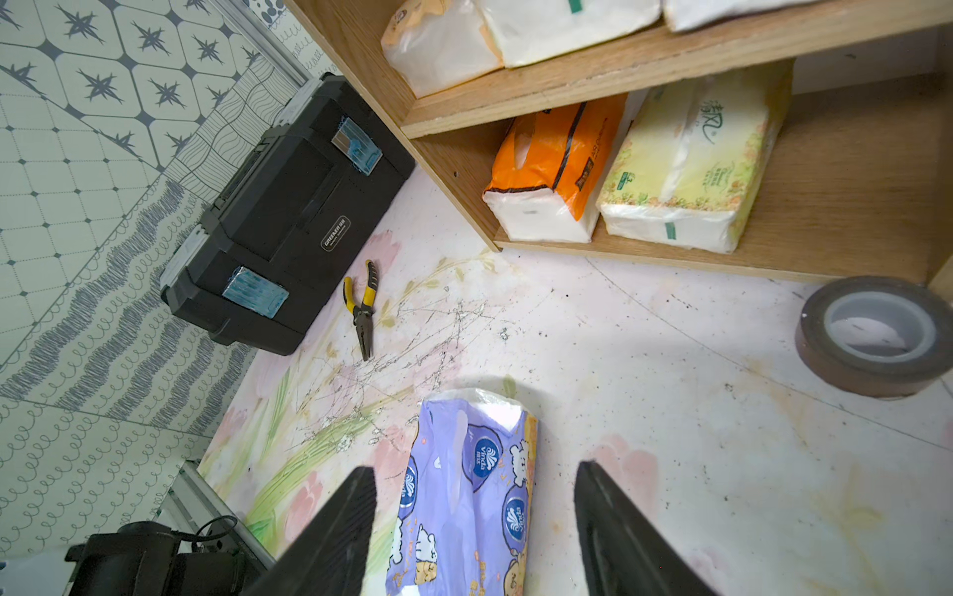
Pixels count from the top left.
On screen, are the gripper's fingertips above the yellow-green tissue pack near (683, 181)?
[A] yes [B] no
B
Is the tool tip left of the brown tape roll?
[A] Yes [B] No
A
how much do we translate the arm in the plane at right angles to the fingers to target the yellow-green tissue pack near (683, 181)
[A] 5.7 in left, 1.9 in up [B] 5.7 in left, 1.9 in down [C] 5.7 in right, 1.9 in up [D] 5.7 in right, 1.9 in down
C
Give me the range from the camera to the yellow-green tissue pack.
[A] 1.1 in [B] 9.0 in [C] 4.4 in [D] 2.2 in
B
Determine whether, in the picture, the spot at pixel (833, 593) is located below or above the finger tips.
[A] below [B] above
A
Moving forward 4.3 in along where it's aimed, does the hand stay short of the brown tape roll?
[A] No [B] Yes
A
